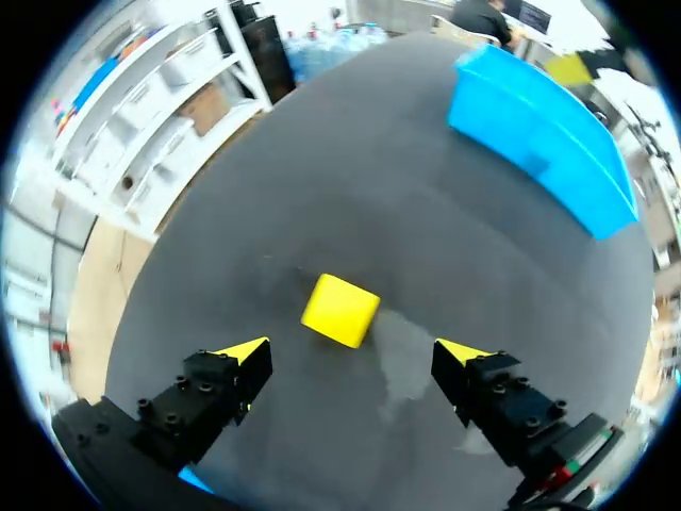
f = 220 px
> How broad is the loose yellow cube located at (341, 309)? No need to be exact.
34 mm
